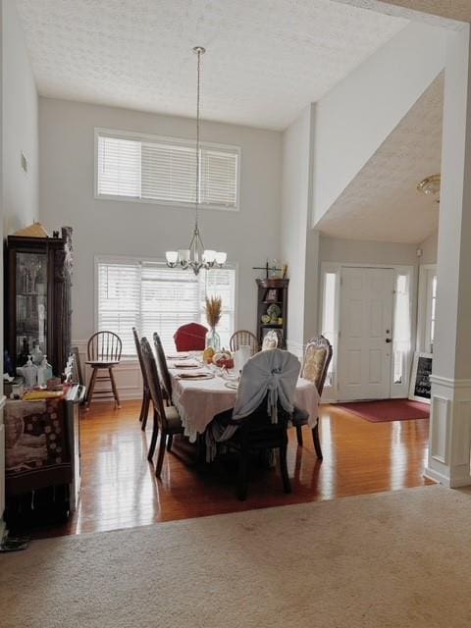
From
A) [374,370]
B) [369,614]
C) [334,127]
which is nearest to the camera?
[369,614]

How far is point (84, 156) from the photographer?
5941mm

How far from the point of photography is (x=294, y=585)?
2268 millimetres

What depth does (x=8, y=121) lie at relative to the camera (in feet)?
12.1

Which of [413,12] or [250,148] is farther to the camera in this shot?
[250,148]

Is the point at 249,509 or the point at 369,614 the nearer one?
the point at 369,614

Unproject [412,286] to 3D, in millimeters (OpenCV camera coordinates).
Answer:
(2686, -424, 6730)

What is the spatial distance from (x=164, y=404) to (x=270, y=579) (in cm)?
202

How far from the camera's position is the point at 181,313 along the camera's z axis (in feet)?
21.2

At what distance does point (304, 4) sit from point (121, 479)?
168 inches

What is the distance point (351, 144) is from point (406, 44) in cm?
111

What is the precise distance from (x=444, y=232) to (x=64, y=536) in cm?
349

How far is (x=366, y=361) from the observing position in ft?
21.6

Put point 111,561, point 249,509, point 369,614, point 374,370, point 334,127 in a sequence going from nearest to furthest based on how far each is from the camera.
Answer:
1. point 369,614
2. point 111,561
3. point 249,509
4. point 334,127
5. point 374,370

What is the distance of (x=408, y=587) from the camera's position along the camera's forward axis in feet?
7.47

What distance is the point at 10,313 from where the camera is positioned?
339 centimetres

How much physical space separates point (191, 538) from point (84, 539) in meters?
0.64

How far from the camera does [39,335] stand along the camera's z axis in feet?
11.9

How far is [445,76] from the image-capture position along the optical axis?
3598 millimetres

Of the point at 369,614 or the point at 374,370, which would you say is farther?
the point at 374,370

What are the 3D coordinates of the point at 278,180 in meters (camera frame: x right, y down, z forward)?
(0.65, -2.05, 6.81)

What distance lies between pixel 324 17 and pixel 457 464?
4012 millimetres

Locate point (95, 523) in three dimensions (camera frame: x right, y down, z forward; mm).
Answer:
(-905, 1355, 2871)
